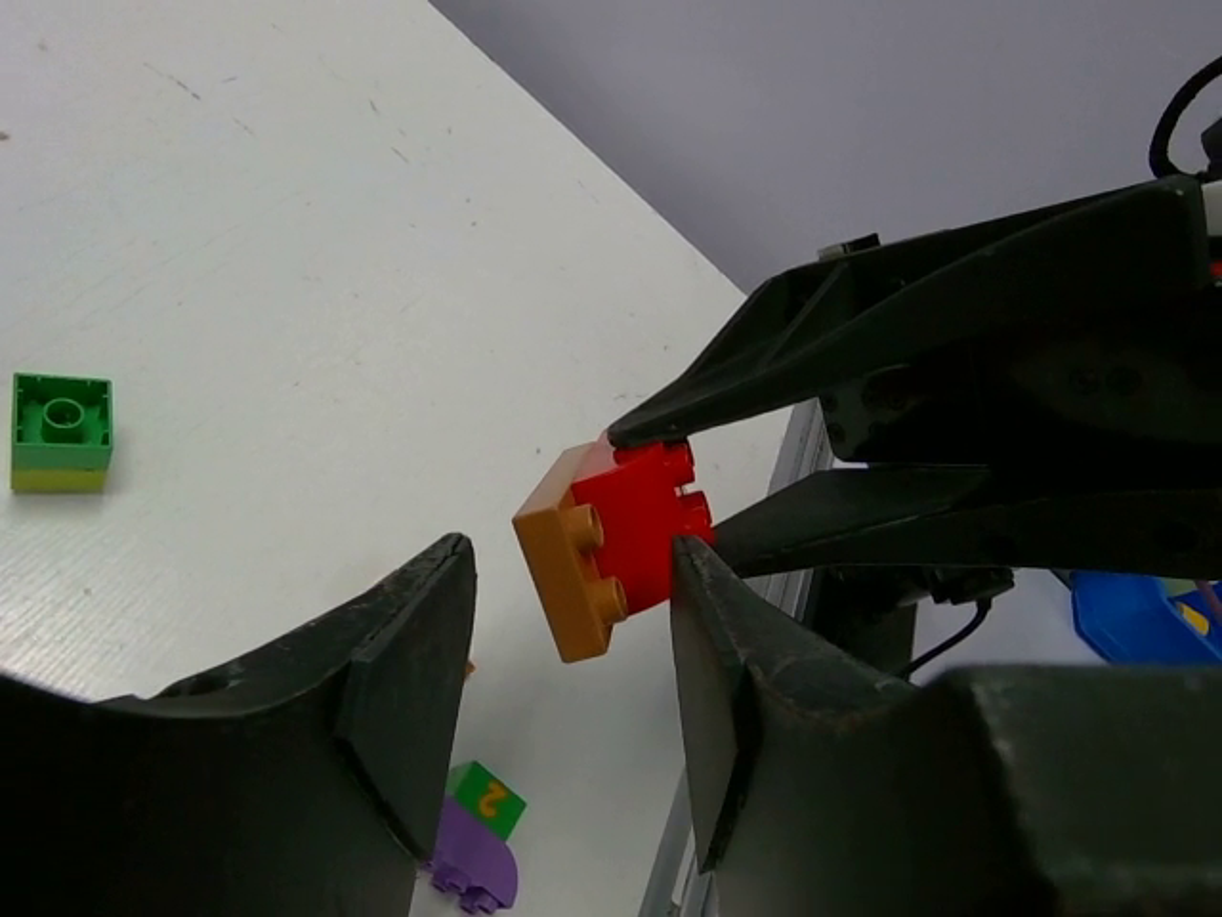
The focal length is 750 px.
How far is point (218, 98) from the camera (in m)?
0.454
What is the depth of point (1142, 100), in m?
0.559
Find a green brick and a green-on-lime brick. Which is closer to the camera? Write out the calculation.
Green brick: at (62, 415), depth ~ 29.4 cm
Green-on-lime brick: at (482, 793), depth ~ 32.4 cm
Depths: 29.4 < 32.4
Answer: green brick
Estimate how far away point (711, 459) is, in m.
0.568
